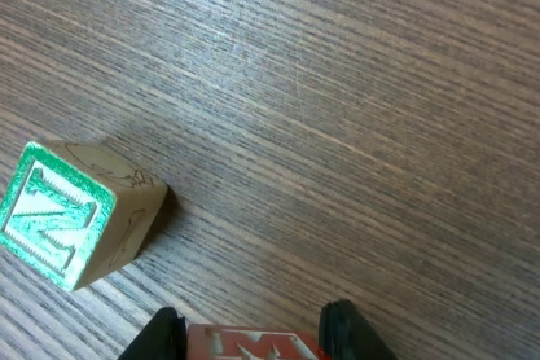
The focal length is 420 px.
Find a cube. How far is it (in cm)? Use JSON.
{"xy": [82, 200], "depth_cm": 10.4}
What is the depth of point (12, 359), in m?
0.15
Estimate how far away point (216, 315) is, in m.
0.13
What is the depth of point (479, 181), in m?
0.11
